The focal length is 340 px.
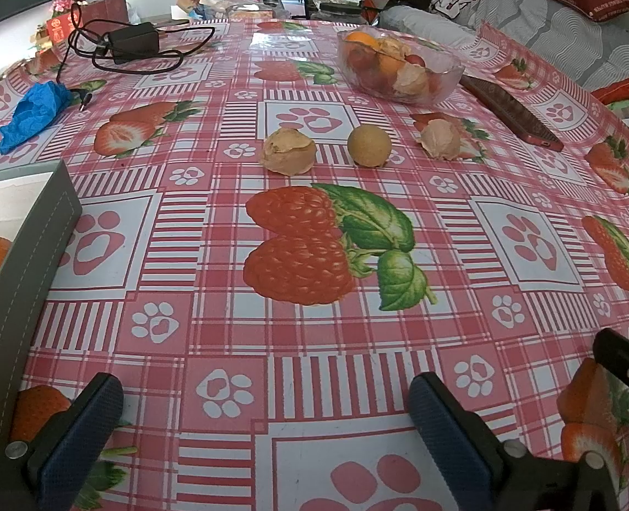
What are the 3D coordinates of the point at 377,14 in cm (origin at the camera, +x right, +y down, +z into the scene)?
(50.8, -170.4, 193.1)

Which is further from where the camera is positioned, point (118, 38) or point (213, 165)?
point (118, 38)

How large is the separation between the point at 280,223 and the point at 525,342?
13.0cm

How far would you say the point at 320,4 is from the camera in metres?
0.73

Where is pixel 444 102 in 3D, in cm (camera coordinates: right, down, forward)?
(13.9, -15.8, 30.9)

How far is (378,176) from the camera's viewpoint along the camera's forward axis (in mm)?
197

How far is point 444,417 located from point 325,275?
78 mm

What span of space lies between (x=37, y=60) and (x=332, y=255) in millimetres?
519

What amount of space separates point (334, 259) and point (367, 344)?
0.138ft

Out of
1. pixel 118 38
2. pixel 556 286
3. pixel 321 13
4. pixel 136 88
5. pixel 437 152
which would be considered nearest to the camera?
pixel 556 286

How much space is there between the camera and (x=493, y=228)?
180mm

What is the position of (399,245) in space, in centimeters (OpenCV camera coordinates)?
(4.1, -0.5, 16.0)

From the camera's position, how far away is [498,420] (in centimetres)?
10.7

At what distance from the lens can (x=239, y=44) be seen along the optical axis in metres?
0.38

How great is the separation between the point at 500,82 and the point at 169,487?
610 millimetres

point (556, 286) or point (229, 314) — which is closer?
point (229, 314)

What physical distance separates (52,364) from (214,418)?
7.1 centimetres

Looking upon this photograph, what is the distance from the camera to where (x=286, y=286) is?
0.451ft

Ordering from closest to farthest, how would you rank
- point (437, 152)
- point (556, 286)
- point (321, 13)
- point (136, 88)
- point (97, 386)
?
1. point (97, 386)
2. point (556, 286)
3. point (437, 152)
4. point (136, 88)
5. point (321, 13)

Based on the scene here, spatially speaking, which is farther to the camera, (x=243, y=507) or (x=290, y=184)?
(x=290, y=184)

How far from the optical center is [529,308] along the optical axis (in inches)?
5.67

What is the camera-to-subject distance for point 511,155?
0.838 feet

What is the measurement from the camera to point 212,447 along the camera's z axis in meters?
0.09
